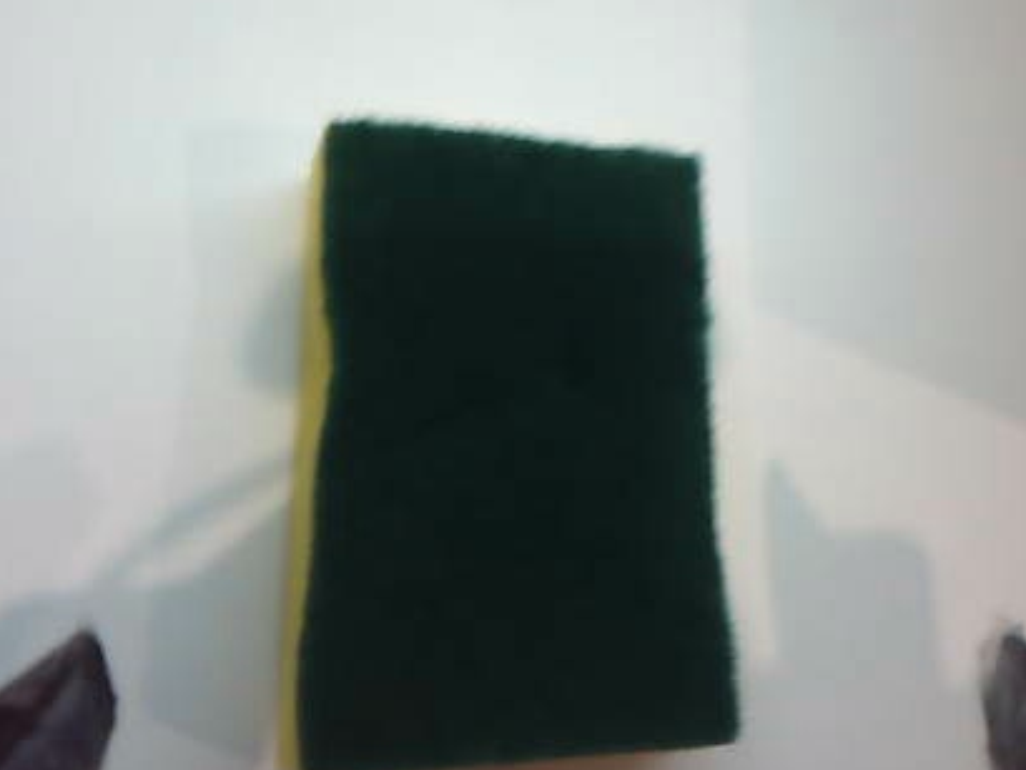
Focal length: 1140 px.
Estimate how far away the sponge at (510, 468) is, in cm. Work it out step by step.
Real span ≈ 10.1 cm
Edges: (510, 136), (510, 763)
Apparent span = 763 - 136 = 627 px
Depth = focal length × real span / apparent span = 1140 × 10.1 / 627 = 18.4 cm
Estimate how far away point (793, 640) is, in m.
0.223
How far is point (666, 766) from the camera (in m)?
0.207
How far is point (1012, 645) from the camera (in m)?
0.239
